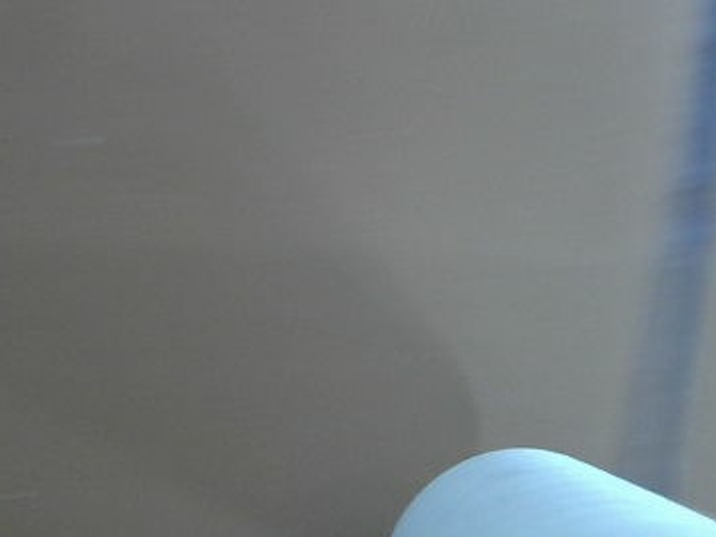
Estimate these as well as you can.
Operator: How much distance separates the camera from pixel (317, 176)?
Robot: 21.2 cm
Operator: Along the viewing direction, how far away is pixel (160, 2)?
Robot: 20.0 cm
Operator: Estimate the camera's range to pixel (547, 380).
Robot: 22.9 cm
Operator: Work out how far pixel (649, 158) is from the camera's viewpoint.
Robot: 22.4 cm
